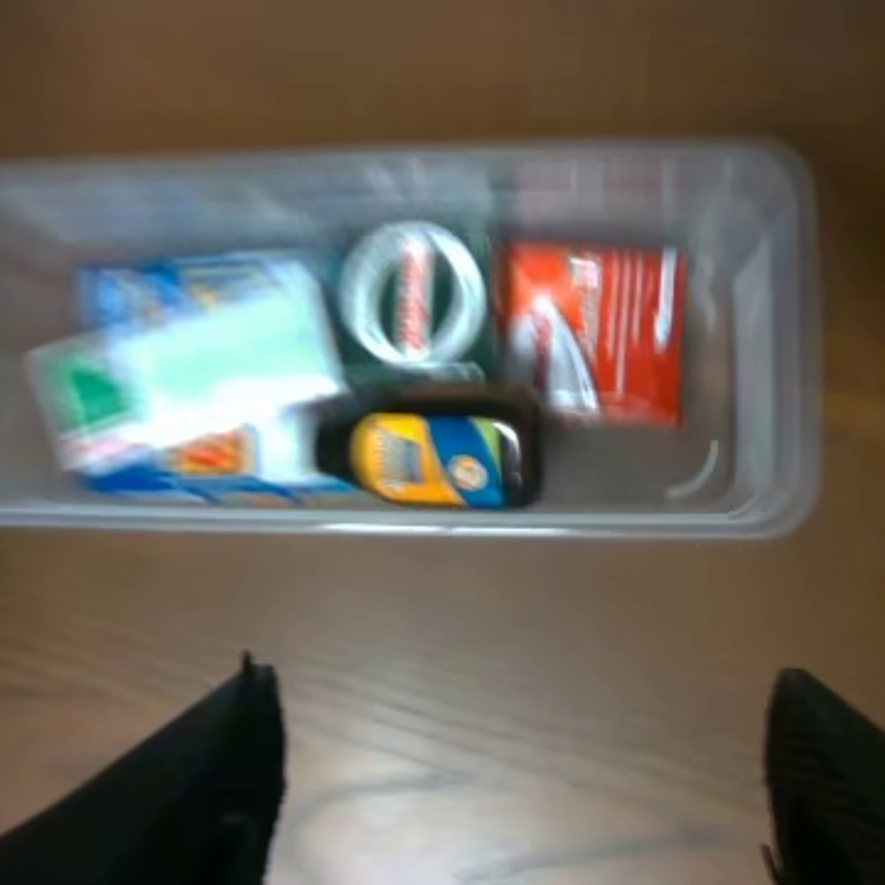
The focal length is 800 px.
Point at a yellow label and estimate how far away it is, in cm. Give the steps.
Location: (401, 475)
Opposite edges: (408, 416), (408, 502)
Size in pixels = 502 - 416 = 86 px
Real size ≈ 3.5 cm
Depth = focal length · real size / size in pixels = 800 · 3.5 / 86 = 32.6 cm
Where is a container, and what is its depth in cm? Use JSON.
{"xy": [35, 220], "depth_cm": 31.6}
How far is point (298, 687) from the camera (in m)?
0.371
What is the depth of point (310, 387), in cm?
32.9
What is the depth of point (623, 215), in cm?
31.9
